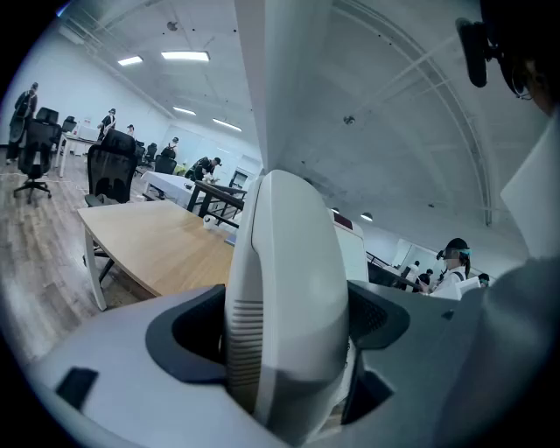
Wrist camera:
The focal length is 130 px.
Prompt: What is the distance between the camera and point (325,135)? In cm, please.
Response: 282.0 centimetres.

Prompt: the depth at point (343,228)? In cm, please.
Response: 13.3 centimetres.

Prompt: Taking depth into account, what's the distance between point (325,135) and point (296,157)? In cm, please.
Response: 186.0 centimetres.

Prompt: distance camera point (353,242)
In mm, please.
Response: 131 millimetres.

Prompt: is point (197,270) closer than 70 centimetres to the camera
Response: Yes.

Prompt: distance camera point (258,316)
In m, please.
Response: 0.069 metres.

